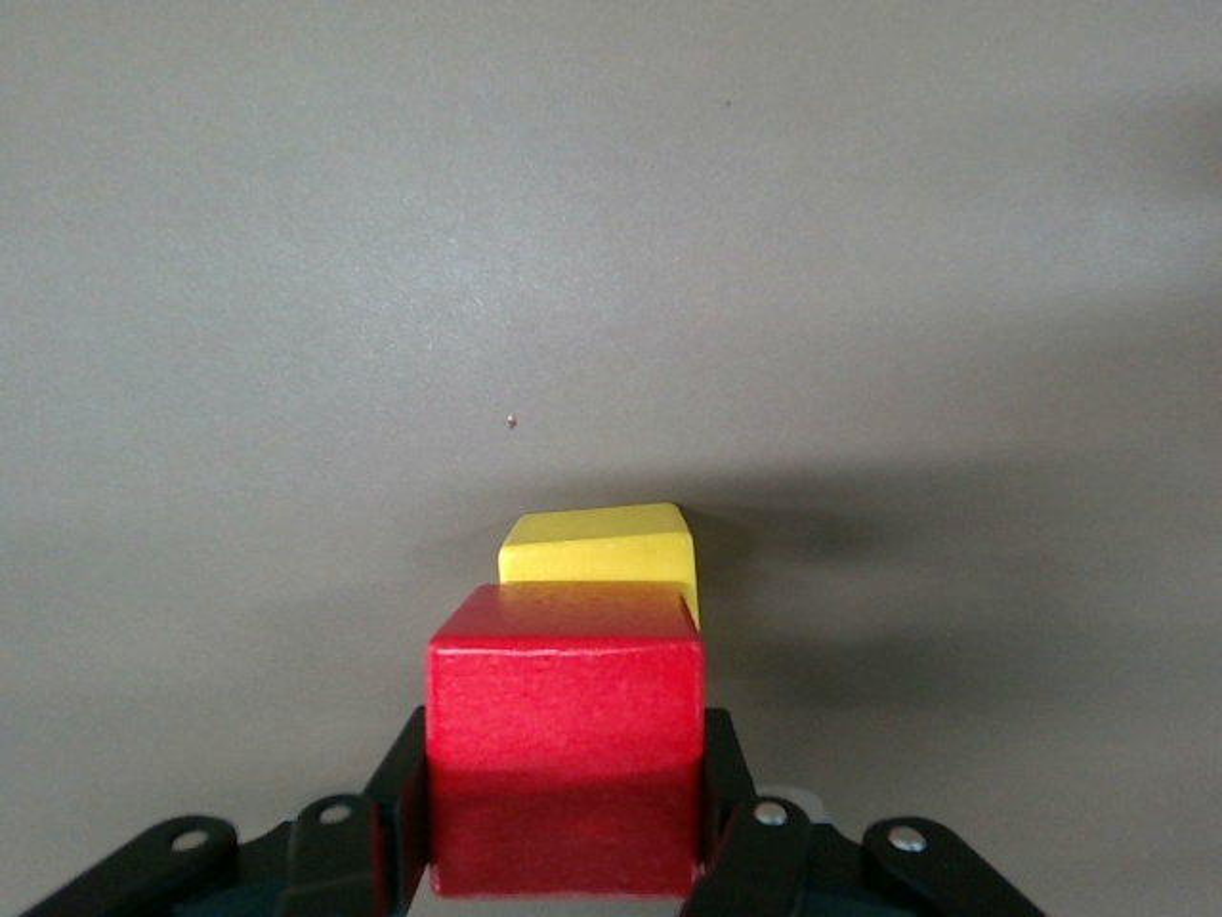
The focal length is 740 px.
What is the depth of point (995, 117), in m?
0.215
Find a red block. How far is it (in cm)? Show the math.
Location: (566, 686)
Edge pixels: (426, 739), (701, 739)
Size in pixels = 701 − 426 = 275 px
Physical size ≈ 5.0 cm
Distance = focal length × physical size ÷ size in pixels = 740 × 5.0 ÷ 275 = 13.5 cm
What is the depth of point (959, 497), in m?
0.230
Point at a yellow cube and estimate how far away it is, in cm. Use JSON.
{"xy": [617, 543], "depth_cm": 18.3}
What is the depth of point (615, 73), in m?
0.213
